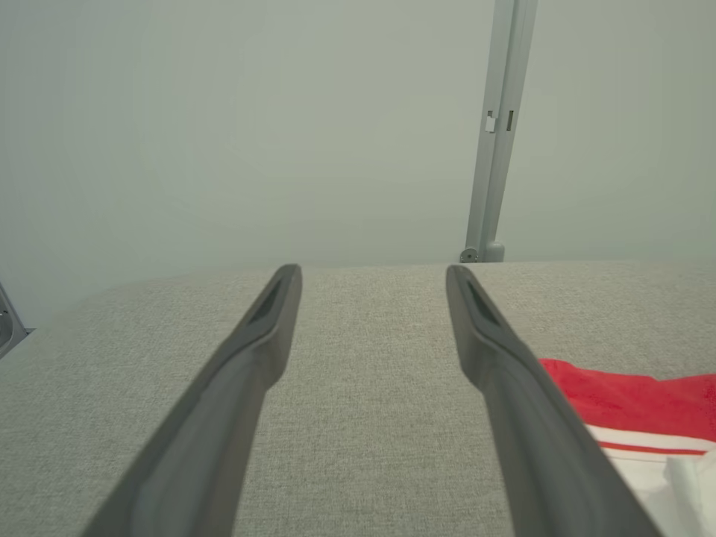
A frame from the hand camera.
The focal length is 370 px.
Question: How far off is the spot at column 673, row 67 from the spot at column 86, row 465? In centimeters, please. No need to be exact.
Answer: approximately 93 centimeters

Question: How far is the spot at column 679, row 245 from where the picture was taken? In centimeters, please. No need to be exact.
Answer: approximately 76 centimeters

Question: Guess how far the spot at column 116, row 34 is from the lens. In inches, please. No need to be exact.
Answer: approximately 21 inches

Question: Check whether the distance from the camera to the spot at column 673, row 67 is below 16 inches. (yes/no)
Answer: no

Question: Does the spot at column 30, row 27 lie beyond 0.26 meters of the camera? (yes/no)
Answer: yes

